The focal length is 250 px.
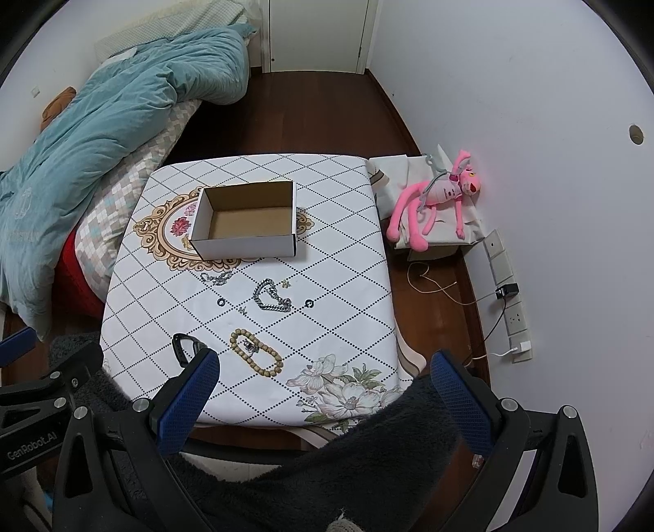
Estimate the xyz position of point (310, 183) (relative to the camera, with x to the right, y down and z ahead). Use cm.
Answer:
(-3.3, -20.8, 52.7)

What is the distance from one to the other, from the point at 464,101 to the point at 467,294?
78.0 cm

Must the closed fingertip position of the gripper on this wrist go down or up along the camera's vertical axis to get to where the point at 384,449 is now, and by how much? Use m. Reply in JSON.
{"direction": "down", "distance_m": 0.195}

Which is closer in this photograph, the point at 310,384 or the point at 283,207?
the point at 310,384

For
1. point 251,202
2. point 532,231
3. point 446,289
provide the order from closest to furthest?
point 251,202 < point 532,231 < point 446,289

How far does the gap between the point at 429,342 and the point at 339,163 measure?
0.688 metres

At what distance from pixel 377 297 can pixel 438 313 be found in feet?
1.946

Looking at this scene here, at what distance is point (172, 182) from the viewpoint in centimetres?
50.8

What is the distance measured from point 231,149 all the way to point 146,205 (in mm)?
895

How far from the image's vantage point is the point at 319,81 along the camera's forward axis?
1.639 m

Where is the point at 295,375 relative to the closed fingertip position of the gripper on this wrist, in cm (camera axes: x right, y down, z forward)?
(-4.7, 11.4, 23.9)

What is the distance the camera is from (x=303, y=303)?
41.8 cm

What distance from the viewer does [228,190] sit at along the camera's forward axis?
17.04 inches

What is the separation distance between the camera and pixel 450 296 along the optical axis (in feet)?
3.039

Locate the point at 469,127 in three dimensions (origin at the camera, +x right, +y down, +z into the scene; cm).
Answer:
(55.0, -57.3, 71.7)

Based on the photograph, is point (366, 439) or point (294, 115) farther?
point (294, 115)

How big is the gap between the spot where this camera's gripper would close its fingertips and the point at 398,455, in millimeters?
267

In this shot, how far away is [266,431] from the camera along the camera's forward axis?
0.658 meters

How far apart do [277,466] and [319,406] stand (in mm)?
132

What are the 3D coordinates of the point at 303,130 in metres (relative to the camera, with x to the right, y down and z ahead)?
(-0.130, -0.870, 1.298)

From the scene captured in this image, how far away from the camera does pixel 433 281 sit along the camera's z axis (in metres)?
0.950

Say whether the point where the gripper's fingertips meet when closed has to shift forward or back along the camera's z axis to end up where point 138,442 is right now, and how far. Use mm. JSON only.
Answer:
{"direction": "back", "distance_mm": 84}

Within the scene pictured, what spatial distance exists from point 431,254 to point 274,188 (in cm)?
66.4

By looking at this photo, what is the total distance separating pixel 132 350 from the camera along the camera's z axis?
348mm

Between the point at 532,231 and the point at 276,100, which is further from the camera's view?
the point at 276,100

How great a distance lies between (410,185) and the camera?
905 millimetres

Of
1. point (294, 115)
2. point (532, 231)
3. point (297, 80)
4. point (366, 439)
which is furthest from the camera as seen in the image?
point (297, 80)
